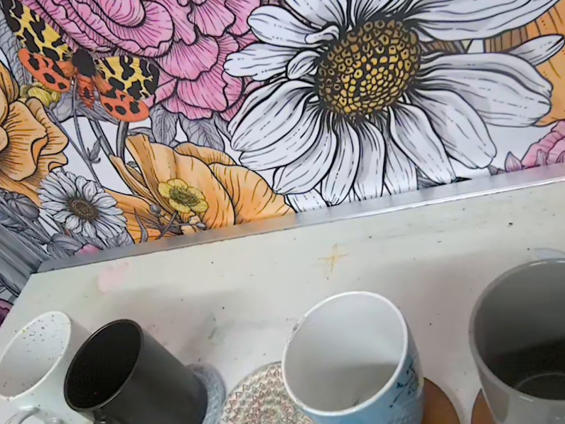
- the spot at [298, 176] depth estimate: 57.4 centimetres
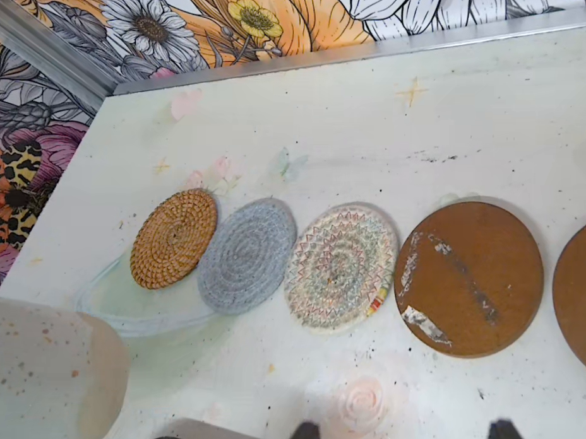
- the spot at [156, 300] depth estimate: 48.1 centimetres
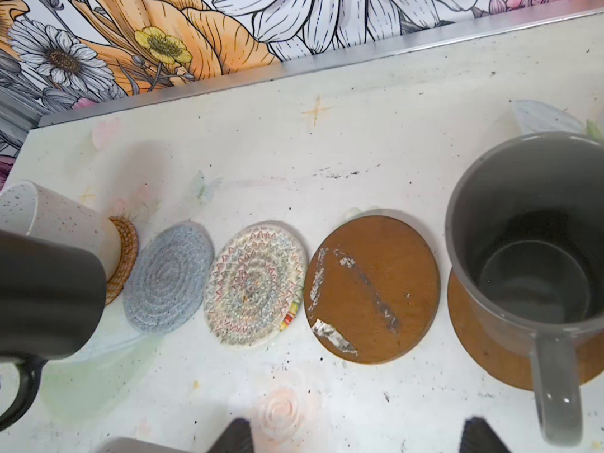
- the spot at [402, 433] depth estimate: 24.9 centimetres
